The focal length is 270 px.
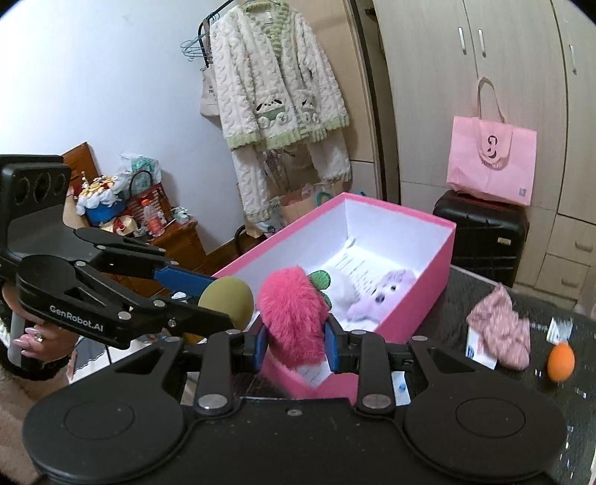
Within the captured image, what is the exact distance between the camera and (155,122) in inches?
48.12

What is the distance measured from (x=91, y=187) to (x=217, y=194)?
0.785 meters

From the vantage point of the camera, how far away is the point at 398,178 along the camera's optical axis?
1.231m

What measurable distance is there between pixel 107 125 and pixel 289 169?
106.9 centimetres

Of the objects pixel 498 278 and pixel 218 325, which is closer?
pixel 218 325

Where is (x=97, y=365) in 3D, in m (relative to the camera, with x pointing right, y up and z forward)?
(-0.626, -0.330, 0.685)

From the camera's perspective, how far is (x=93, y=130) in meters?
1.012

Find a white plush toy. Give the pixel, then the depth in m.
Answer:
(342, 285), 0.374 m

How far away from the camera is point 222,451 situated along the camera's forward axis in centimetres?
4.1

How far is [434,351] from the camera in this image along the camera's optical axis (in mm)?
80

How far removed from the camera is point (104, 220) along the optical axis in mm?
1054

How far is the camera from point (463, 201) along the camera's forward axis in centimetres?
81.8

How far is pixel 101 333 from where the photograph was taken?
0.348 ft

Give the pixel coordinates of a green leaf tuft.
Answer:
[320, 278]

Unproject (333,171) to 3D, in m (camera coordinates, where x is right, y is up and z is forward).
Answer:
(0.200, 0.443, 1.316)

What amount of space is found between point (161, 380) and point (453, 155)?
3.304 ft

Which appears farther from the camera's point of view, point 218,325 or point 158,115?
point 158,115

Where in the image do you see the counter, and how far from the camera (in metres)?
(466, 295), 0.366 metres

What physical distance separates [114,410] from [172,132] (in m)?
1.593

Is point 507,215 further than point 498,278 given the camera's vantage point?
No
